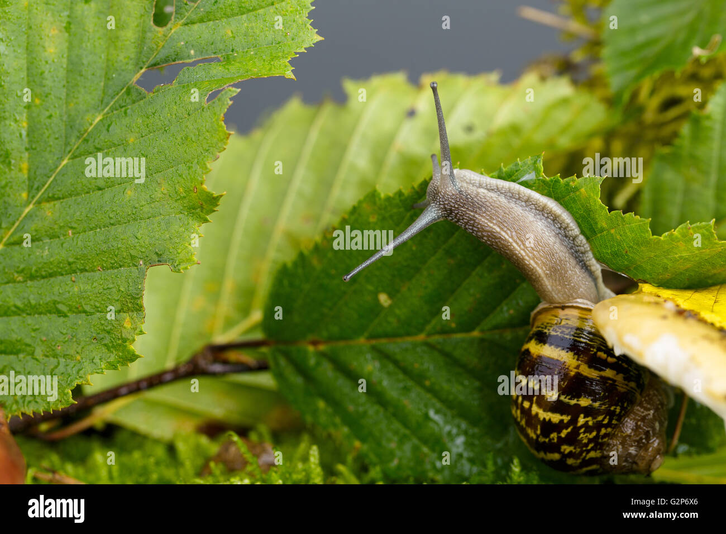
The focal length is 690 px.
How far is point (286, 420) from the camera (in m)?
0.142
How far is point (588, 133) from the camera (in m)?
0.150
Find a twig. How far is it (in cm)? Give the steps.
Position in the image: (154, 381)
Edge pixels: (10, 427), (269, 343)
Size in the image = sqrt((269 - 10)^2 + (427 - 343)^2) = 272 px
Actual size: about 5.1 cm
Depth = focal length * actual size / size in the image = 690 * 5.1 / 272 = 12.9 cm
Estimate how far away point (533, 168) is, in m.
0.100
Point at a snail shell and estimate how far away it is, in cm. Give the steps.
Position in the image: (587, 398)
Edge pixels: (532, 314), (641, 472)
Size in the image = sqrt((641 - 532)^2 + (472 - 314)^2) = 192 px
Actual size: about 2.7 cm
Depth = focal length * actual size / size in the image = 690 * 2.7 / 192 = 9.7 cm
